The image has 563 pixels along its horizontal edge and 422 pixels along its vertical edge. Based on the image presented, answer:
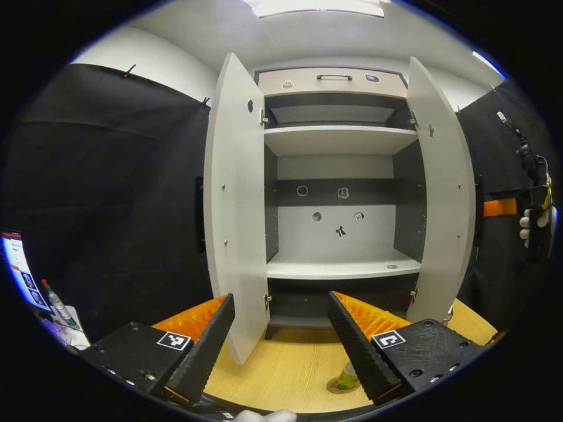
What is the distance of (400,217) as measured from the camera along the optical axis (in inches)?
23.40

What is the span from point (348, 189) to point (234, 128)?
0.51m

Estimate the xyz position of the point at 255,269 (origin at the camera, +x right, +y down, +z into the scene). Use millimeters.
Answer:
(-58, 149, 396)

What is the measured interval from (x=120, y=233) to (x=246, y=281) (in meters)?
0.69

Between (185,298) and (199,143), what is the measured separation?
1085mm

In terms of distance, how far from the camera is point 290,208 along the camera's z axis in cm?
71.1

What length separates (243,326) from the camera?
299 millimetres

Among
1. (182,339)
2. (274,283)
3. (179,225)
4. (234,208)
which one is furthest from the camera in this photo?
(179,225)

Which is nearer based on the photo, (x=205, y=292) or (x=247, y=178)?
(x=247, y=178)

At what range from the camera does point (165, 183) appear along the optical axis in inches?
32.70

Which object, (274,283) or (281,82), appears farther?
(274,283)

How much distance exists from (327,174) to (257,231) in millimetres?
409

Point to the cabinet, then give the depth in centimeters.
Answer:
[340,176], 68.0 centimeters

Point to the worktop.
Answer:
(287, 369)

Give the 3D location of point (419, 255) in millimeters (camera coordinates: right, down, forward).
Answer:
(409, 147, 429)

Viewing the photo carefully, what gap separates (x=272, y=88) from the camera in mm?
473

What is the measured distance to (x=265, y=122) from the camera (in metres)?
0.48

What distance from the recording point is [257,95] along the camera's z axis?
41.9 centimetres

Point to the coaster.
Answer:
[332,387]

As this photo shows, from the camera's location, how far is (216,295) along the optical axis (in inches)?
9.54
